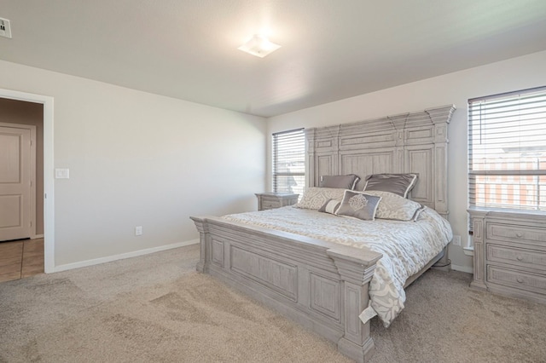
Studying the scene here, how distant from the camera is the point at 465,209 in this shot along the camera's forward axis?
303 centimetres

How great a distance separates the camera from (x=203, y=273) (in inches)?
116

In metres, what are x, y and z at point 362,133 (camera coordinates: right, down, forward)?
(1.27, -0.68, 3.82)

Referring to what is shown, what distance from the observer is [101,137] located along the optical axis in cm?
342

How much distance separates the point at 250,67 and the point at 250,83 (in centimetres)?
51

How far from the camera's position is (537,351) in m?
1.65

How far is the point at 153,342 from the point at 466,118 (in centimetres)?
367

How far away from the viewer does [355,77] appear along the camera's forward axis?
321 centimetres

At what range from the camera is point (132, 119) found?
3.67 m

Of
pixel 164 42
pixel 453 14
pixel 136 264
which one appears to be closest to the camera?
pixel 453 14

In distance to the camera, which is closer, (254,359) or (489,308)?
(254,359)

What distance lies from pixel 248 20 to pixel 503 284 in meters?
3.14

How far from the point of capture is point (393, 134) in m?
3.52

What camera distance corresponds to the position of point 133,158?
3.69 meters

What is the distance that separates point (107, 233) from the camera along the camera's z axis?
137 inches

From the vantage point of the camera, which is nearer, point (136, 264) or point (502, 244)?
point (502, 244)

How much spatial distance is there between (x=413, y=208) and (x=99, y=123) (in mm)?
3833

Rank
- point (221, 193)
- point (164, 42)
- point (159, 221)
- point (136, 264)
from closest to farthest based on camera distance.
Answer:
point (164, 42) → point (136, 264) → point (159, 221) → point (221, 193)

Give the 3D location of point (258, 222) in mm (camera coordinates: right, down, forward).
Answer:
(-138, 405, 2637)

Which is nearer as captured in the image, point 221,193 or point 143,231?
point 143,231

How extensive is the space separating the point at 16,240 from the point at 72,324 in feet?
12.8

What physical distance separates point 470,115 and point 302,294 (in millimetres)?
2771

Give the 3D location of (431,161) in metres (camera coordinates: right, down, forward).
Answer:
(1.89, -0.24, 3.21)
